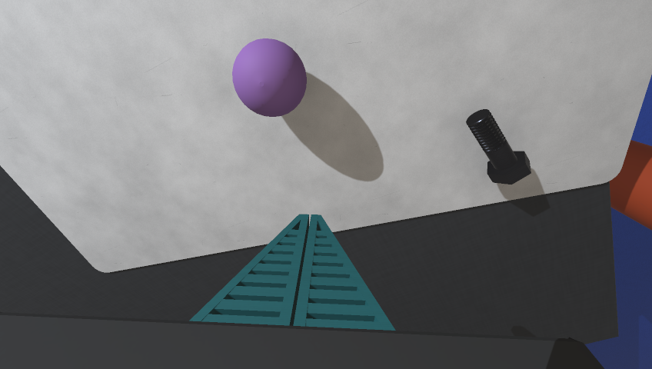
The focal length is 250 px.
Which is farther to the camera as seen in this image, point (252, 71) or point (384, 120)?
point (384, 120)

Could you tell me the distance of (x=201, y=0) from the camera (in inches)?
7.88

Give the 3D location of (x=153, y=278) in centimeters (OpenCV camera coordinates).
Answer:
(-24.1, 13.2, 35.4)

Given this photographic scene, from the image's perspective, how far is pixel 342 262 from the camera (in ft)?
0.302

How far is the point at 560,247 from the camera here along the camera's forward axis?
1.016 feet

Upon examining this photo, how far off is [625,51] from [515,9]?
103 millimetres

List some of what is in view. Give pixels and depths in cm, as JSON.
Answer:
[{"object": "bolt", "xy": [498, 150], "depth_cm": 22.6}, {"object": "ball", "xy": [269, 78], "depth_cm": 17.4}]

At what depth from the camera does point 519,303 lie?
0.359 meters

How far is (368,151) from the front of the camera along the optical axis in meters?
0.255

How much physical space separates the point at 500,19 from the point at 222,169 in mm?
282

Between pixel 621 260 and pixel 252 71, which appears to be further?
pixel 621 260

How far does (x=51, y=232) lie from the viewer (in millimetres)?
319

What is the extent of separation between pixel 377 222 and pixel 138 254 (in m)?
0.311

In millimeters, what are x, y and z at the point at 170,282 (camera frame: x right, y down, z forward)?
(-219, 138, 357)

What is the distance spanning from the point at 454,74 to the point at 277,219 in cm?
23.1

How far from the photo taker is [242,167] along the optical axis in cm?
26.7

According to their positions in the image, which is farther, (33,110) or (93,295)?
(93,295)

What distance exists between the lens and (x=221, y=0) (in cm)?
20.0
